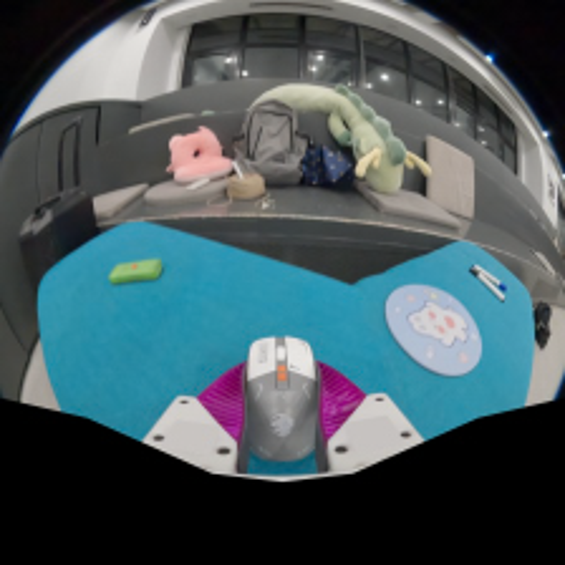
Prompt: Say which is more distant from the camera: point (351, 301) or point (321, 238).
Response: Point (321, 238) is further away.

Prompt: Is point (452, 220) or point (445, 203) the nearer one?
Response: Point (452, 220) sits closer.

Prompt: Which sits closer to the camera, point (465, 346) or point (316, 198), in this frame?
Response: Point (465, 346) is closer.

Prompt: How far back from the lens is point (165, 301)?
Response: It's 12.0 inches away.

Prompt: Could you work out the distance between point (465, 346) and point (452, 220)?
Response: Around 31.7 inches.

